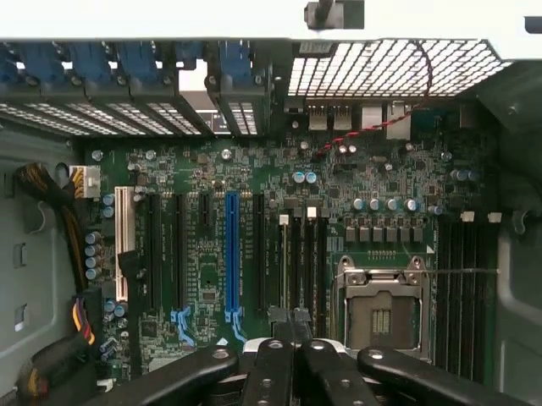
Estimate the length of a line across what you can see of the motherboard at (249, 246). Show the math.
Physical span ~ 27.4 cm
Opposite edges: (86, 259), (439, 232)
Span in pixels = sqrt((439 - 86)**2 + (259 - 232)**2) = 354 px
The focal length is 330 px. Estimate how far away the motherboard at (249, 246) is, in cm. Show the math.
Distance from the camera = focal length * physical span / span in pixels = 330 * 27.4 / 354 = 25.5 cm
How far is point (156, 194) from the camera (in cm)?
25.3
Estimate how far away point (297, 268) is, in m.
0.26
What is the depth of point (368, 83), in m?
0.20
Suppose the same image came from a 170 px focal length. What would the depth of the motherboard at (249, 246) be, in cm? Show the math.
Distance from the camera = focal length * physical span / span in pixels = 170 * 27.4 / 354 = 13.2 cm
